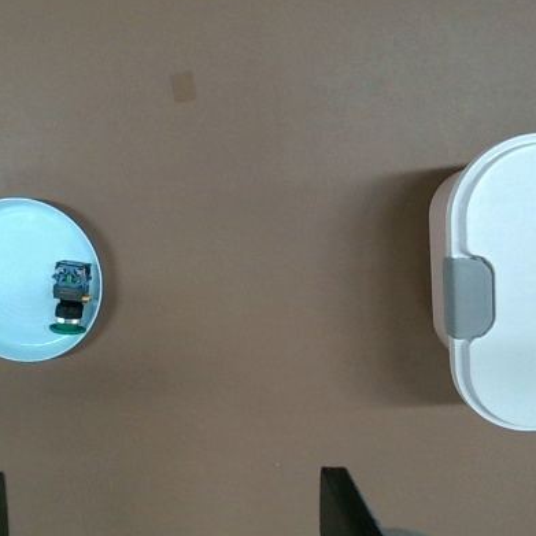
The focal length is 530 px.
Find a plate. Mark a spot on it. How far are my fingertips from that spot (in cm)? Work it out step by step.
Where the fingertips would meet: pixel (167, 479), depth ~ 16.4 cm
Plate: pixel (2, 252), depth ~ 59.7 cm
Ahead = object depth - fingertip depth = 59.7 - 16.4 = 43.3 cm
Right of the fingertips ~ -21.3 cm
Down from the fingertips ~ -9.1 cm
Straight-line distance = sqrt(ahead**2 + right**2 + down**2) = sqrt(43.3**2 + (-21.3)**2 + (-9.1)**2) = 49.1 cm
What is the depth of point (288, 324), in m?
0.58
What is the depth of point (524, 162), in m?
0.39
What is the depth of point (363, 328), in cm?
57.8
